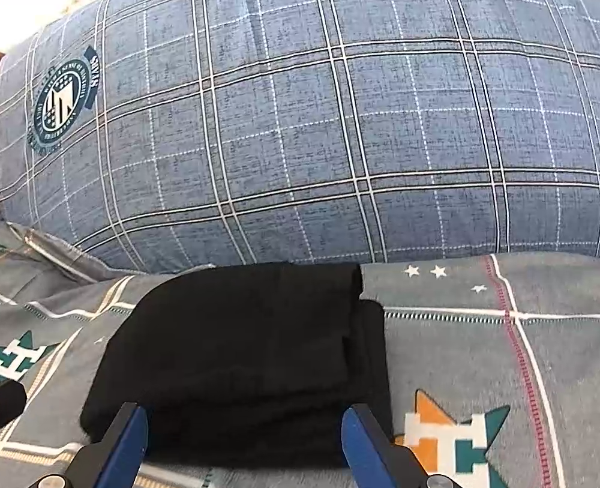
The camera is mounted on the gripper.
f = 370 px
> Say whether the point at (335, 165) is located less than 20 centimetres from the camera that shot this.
No
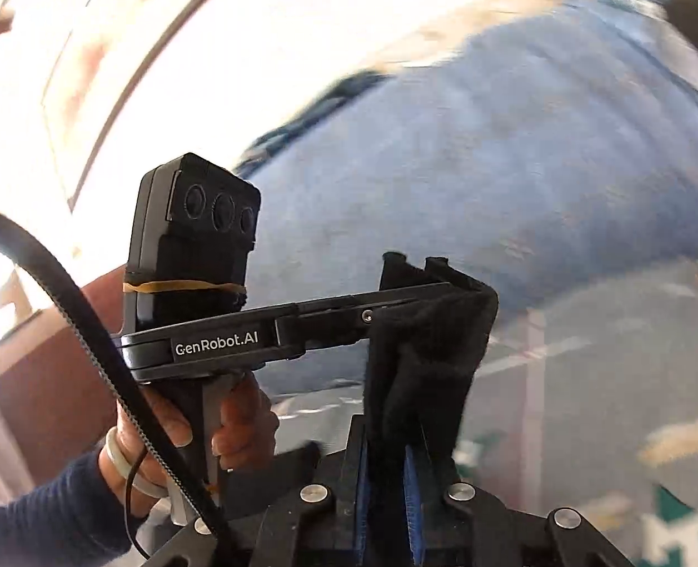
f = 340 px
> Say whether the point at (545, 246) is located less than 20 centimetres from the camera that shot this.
No
